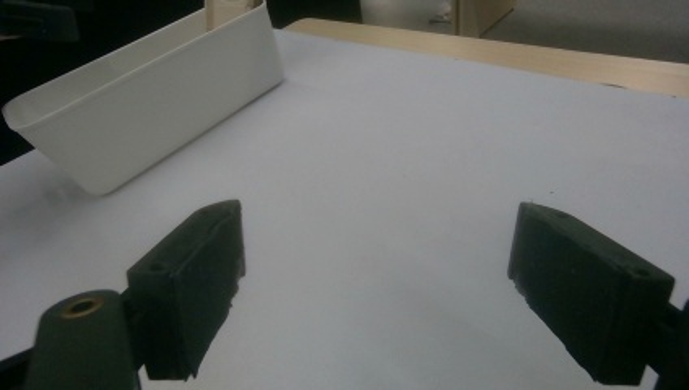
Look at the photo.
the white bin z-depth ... 0.333 metres.
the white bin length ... 0.259 metres.
